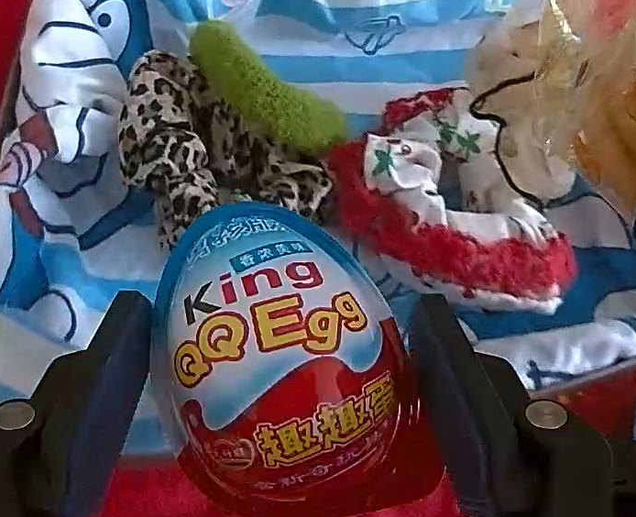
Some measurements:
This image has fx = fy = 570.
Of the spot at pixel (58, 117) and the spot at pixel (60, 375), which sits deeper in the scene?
the spot at pixel (58, 117)

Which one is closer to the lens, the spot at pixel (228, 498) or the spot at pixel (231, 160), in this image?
the spot at pixel (228, 498)

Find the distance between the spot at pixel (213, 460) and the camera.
around 9.9 cm

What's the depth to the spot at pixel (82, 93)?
around 19.4 cm

